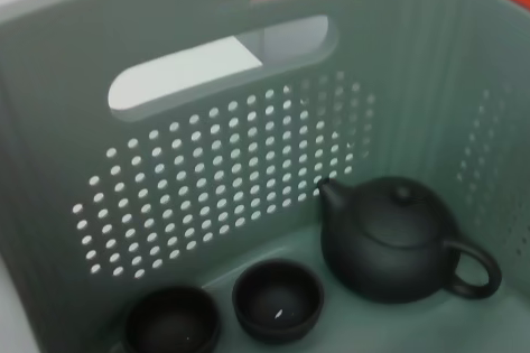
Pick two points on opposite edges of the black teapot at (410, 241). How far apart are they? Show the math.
True span ≈ 7.0 cm
Edges: (409, 179), (411, 300)
Span in the image = √((411 − 409)² + (300 − 179)²) = 121 px
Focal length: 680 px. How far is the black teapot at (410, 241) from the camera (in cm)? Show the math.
Depth = focal length × true span / span in the image = 680 × 7.0 / 121 = 39.3 cm
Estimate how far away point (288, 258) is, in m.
0.404
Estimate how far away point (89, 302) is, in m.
0.337
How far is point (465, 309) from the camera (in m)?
0.391
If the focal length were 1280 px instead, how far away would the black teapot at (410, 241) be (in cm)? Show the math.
Depth = focal length × true span / span in the image = 1280 × 7.0 / 121 = 74.0 cm
